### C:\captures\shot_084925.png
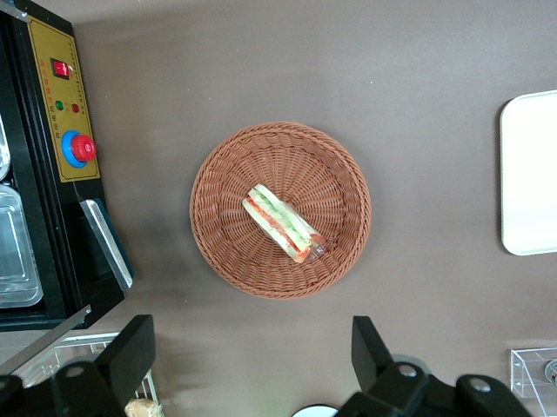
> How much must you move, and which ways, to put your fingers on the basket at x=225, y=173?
Seen from the gripper's frame, the fingertips reach the basket at x=225, y=173 by moving 7.9 cm left, 5.0 cm up and 42.4 cm forward.
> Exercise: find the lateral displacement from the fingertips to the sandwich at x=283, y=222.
The side-to-side move that centers the gripper on the sandwich at x=283, y=222 is 1.8 cm right.
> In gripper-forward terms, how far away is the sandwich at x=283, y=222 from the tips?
Along the gripper's pointing direction, the sandwich at x=283, y=222 lies ahead of the fingertips by 34.2 cm.
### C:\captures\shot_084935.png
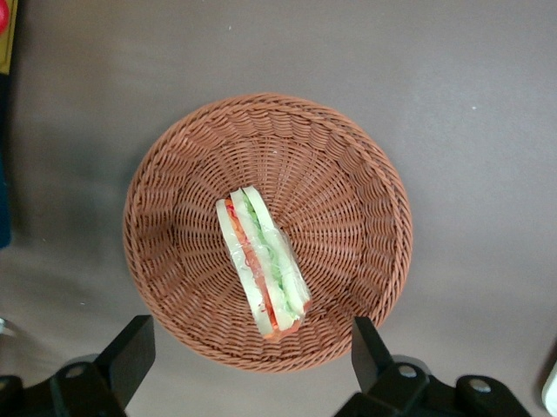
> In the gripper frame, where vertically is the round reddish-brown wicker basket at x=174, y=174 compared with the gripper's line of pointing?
Aligning the fingers with the round reddish-brown wicker basket at x=174, y=174, as seen in the wrist camera, takes a vertical move of 6.0 cm up.
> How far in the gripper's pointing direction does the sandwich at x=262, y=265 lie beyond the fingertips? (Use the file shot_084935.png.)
For the fingertips to be even with the sandwich at x=262, y=265, the arm must advance 13.7 cm.
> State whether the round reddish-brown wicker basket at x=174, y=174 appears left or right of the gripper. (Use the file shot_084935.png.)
Relative to the end effector, the round reddish-brown wicker basket at x=174, y=174 falls on the left.
